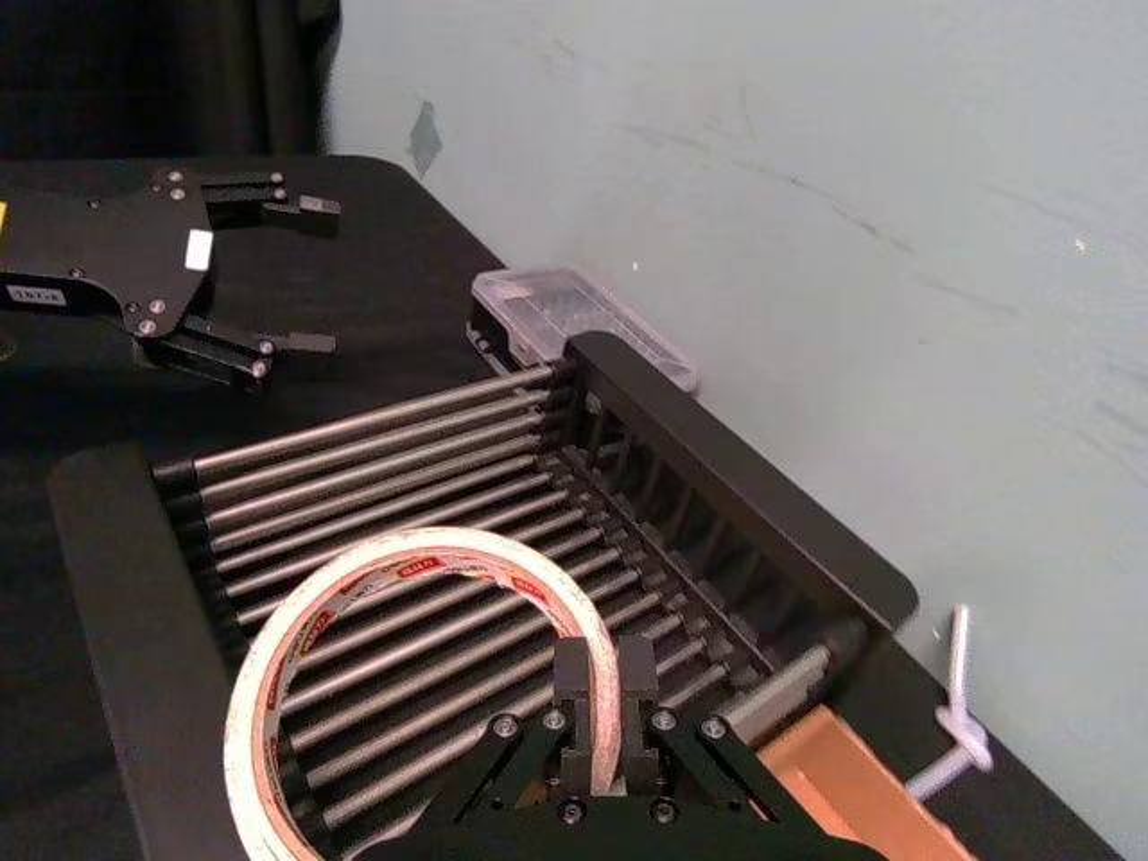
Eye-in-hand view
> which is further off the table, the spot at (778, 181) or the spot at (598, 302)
the spot at (778, 181)
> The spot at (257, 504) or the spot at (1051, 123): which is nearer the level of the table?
the spot at (257, 504)
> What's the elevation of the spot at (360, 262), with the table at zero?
approx. 0.0 centimeters
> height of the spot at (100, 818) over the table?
approx. 0.0 centimeters
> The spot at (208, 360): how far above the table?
approx. 11.1 centimeters
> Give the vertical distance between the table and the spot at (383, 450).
approx. 5.5 centimeters
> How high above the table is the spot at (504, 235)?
approx. 2.1 centimeters
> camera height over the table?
approx. 28.3 centimeters
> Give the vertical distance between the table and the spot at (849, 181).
approx. 18.9 centimeters
